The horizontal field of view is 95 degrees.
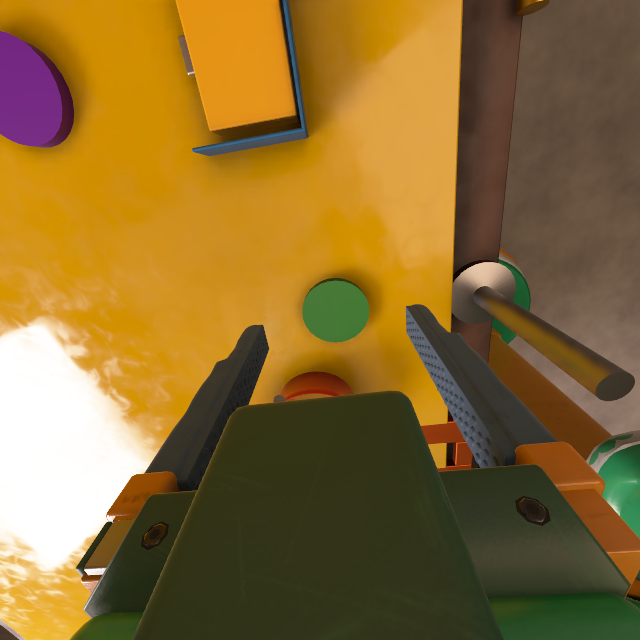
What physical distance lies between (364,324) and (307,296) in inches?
2.65

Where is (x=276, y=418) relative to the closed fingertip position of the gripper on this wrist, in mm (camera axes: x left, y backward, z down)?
(15, 122, 11)

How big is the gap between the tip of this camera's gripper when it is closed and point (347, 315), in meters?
0.138

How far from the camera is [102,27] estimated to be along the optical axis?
0.726 feet

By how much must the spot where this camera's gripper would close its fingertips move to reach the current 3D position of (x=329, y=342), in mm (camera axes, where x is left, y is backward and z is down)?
(-2, -161, 21)

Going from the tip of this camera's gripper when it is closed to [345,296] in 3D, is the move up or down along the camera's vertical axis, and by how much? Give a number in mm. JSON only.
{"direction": "up", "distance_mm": 29}

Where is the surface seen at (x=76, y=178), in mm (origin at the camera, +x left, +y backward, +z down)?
(222, -265, -129)

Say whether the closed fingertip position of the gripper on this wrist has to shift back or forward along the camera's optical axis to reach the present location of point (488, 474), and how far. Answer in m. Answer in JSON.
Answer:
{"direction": "back", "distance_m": 0.113}

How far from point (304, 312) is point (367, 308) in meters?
0.065

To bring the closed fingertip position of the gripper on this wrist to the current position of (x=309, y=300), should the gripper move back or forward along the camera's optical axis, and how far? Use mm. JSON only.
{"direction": "forward", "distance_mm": 130}

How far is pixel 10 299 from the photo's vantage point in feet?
1.040

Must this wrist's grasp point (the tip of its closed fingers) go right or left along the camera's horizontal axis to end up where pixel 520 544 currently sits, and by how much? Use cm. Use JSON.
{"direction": "right", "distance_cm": 2.2}

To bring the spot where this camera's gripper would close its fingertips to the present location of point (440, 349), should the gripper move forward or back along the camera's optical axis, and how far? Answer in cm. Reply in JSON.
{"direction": "back", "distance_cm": 5.2}

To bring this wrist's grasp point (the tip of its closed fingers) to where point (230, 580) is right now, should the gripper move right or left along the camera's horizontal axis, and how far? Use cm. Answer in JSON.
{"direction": "left", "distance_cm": 1.7}

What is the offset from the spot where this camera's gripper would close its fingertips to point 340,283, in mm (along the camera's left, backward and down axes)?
(-12, -122, -41)

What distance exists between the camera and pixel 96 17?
21.9 centimetres

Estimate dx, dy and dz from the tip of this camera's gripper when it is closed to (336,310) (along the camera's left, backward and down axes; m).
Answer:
(-0.009, -0.134, -0.015)

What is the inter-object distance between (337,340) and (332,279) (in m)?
0.068

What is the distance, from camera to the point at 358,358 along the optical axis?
33.7 centimetres

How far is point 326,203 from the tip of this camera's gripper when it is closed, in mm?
151
